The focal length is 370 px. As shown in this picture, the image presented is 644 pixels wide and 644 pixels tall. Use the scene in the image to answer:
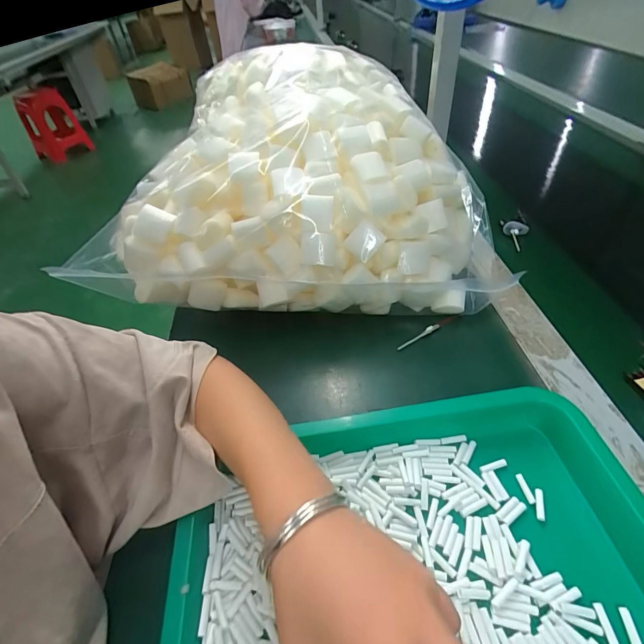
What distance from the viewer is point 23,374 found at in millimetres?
216

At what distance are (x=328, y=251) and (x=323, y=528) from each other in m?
0.266

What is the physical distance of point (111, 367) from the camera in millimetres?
260

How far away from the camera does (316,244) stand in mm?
380

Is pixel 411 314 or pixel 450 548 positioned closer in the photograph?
pixel 450 548

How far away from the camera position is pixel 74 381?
0.238 m

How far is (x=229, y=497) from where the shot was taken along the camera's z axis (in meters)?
0.298

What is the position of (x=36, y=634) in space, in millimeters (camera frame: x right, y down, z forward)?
(-159, 174, 205)

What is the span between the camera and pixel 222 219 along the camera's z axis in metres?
0.371

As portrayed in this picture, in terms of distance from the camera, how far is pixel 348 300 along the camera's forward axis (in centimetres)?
41.1

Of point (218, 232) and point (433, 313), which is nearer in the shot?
point (218, 232)

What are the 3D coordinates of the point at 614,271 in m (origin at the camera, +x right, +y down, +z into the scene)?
(0.688, -0.119, 0.865)

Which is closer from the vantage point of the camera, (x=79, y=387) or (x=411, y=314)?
(x=79, y=387)

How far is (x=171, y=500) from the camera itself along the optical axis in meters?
0.270

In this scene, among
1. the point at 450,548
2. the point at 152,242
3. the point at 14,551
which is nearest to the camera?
the point at 14,551

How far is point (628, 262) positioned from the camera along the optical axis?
83.2 cm

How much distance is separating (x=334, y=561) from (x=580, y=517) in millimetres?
219

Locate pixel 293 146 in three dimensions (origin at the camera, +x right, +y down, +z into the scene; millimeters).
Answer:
(-30, -185, 386)

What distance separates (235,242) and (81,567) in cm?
28.4

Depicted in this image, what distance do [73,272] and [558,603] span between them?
46.5 centimetres

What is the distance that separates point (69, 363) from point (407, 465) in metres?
0.263

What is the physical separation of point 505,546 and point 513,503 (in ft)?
0.112

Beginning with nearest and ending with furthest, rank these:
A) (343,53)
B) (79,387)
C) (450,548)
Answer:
(79,387), (450,548), (343,53)
